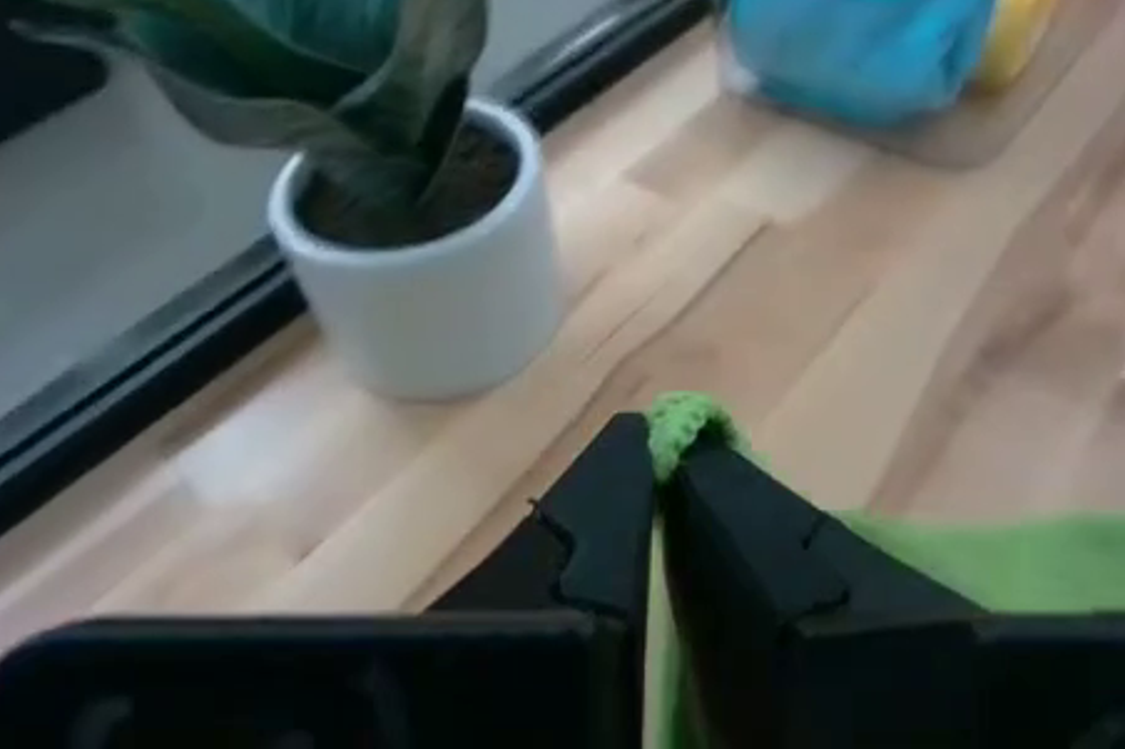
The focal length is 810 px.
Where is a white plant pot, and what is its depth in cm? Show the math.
Pixel: (436, 312)
Opposite edges: (308, 298), (550, 221)
Size in pixels = sqrt((550 - 308)^2 + (298 - 221)^2) = 254 px
Real size ≈ 8.9 cm
Distance from the camera = focal length * real size / size in pixels = 810 * 8.9 / 254 = 28.4 cm
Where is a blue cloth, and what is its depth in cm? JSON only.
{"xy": [862, 3], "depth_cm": 34.3}
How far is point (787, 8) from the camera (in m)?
0.362
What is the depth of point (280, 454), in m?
0.300
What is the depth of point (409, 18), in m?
0.189
